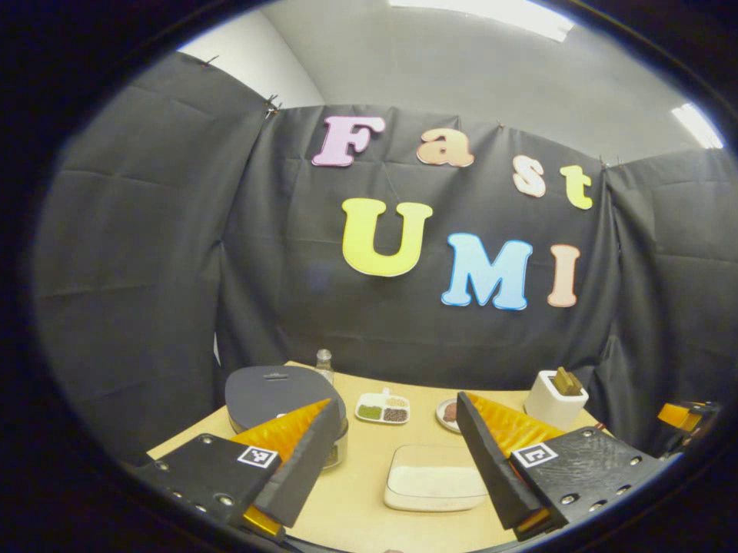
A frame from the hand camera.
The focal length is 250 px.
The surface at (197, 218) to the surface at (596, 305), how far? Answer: 1.810 metres
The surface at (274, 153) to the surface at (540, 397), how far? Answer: 1.527 metres
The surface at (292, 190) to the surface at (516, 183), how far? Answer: 0.972 metres
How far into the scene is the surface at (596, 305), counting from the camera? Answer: 0.767 metres
